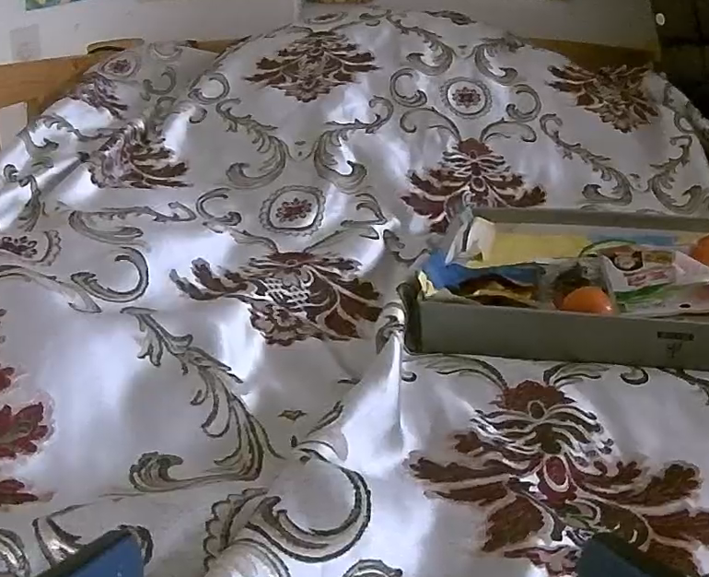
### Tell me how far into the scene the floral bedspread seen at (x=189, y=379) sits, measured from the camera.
13.6in

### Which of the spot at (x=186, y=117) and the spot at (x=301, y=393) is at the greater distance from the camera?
the spot at (x=186, y=117)

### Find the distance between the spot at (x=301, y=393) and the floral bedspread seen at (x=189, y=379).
2.4in

